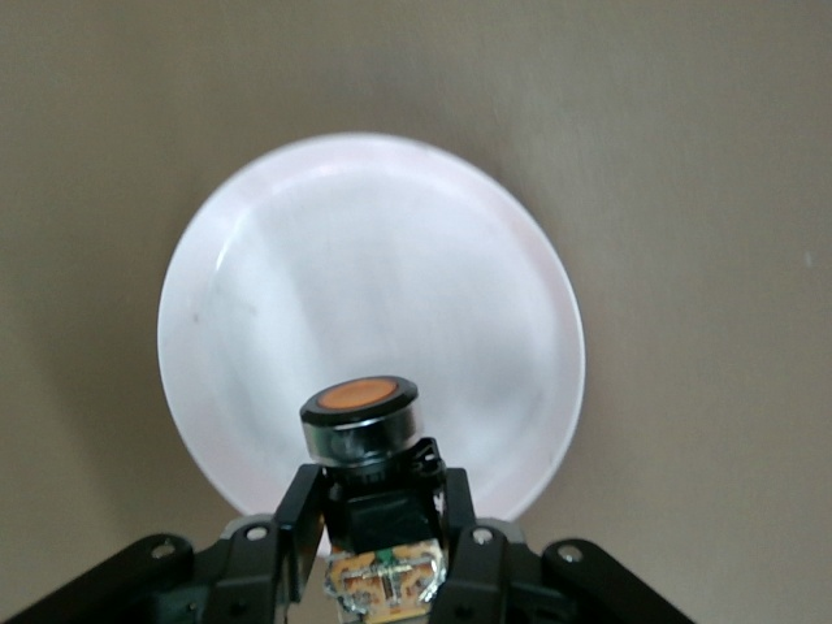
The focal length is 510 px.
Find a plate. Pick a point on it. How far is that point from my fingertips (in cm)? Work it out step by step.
Where the fingertips would meet: at (386, 497), depth ≈ 16.4 cm
Plate: at (351, 256), depth ≈ 21.6 cm
Ahead = object depth - fingertip depth = 21.6 - 16.4 = 5.2 cm
Right of the fingertips ≈ -1.8 cm
Down from the fingertips ≈ -8.4 cm
Total distance = √(ahead² + right² + down²) = √(5.2² + (-1.8)² + (-8.4)²) = 10.0 cm
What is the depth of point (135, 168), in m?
0.23
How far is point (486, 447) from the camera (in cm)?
21.9
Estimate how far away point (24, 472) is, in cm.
27.3
